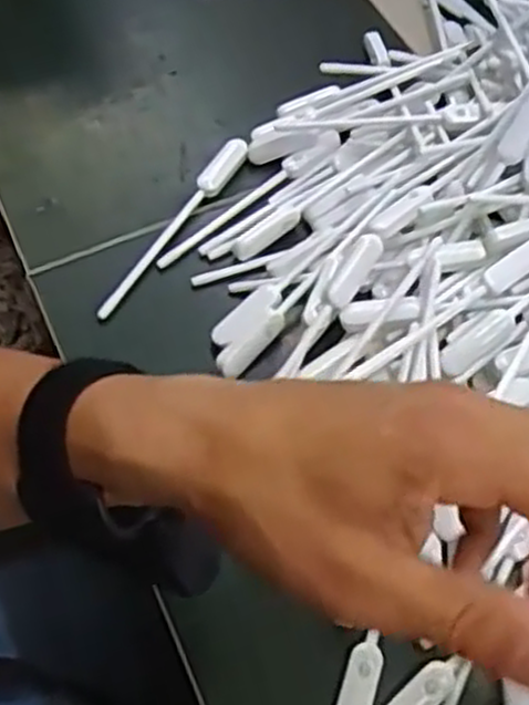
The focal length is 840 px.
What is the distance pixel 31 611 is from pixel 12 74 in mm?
353

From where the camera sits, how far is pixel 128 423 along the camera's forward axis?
0.286 meters

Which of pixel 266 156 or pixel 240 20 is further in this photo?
pixel 240 20

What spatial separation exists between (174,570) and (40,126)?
316 mm

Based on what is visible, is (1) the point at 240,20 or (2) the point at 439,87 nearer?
(2) the point at 439,87

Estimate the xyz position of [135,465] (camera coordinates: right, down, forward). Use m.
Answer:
(-0.041, 0.035, 0.280)

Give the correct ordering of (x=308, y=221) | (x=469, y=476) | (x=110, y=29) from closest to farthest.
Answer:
(x=469, y=476) → (x=308, y=221) → (x=110, y=29)

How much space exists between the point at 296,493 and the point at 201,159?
308 millimetres

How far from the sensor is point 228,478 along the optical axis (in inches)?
10.38

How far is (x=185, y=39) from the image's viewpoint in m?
0.566

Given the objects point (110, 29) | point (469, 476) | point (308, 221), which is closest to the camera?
point (469, 476)

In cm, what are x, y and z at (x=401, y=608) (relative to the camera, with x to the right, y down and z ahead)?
(3.9, 7.1, 24.5)

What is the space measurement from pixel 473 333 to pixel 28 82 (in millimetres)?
341

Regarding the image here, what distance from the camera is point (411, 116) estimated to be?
48.4 centimetres

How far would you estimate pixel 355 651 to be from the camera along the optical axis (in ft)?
1.243

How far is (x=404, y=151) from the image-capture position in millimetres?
490

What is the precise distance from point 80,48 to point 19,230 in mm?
155

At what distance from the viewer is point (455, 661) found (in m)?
0.374

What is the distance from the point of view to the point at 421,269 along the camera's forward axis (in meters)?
0.431

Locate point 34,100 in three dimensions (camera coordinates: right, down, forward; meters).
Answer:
(-0.151, -0.168, 0.547)

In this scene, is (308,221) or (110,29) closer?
(308,221)

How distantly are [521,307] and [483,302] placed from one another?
20mm

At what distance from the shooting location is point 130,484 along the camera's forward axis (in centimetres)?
29.0
